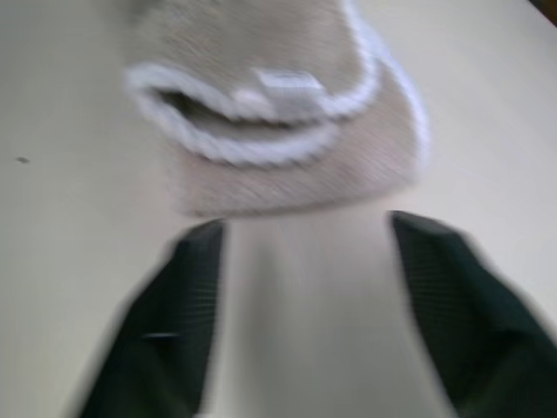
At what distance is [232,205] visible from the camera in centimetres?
14.8

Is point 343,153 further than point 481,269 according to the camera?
Yes

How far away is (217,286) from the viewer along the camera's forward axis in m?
0.086

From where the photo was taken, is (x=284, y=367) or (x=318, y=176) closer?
(x=284, y=367)

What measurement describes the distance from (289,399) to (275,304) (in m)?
0.033

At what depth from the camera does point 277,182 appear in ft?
0.514

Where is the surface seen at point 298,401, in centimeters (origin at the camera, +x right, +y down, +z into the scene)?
(0.8, 6.3, 11.2)

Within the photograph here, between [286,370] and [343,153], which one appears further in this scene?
[343,153]

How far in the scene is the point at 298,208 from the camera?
156 millimetres

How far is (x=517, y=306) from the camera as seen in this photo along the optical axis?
6.4cm

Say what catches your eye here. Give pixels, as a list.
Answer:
- white tag [284,82]

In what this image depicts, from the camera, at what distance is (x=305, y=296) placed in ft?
0.446

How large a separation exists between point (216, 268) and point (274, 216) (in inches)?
2.67

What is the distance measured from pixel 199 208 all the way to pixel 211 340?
7.3 cm

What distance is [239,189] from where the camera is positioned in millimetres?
151

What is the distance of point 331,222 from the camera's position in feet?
0.516

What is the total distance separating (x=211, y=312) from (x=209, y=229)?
0.021 metres

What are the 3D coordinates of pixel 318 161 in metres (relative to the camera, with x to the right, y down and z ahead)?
(0.021, -0.023, 0.166)
